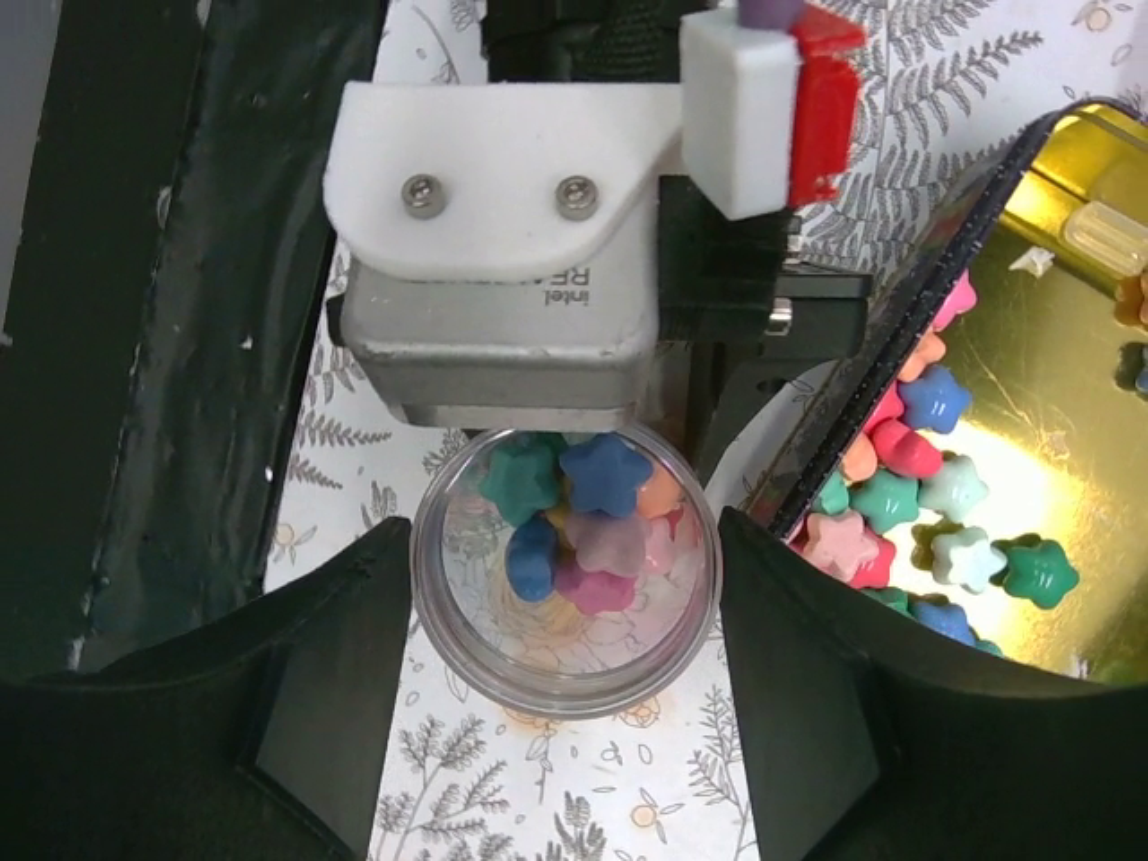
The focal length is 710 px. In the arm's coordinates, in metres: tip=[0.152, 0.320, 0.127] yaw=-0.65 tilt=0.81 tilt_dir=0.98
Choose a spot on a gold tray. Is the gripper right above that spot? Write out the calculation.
Gold tray: at (1077, 269)
Spot straight below the gripper: (576, 505)
Gap right in the image ≈ 0.168 m
Gap up in the image ≈ 0.073 m
Image right, in the arm's axes = (cos(yaw), sin(yaw)) = (cos(-0.65), sin(-0.65)) = (0.796, -0.605)
Image up, in the arm's axes = (-sin(yaw), cos(yaw)) = (0.605, 0.796)
Move = gap right * image right + gap up * image up = 0.168 * (0.796, -0.605) + 0.073 * (0.605, 0.796) = (0.178, -0.044) m
Goal = tip + move = (0.152, 0.320) + (0.178, -0.044) = (0.330, 0.276) m
Distance to move = sqrt(0.178^2 + (-0.044)^2) = 0.183 m
Lined up (within 0.02 m)? 0.183 >= 0.02, so no
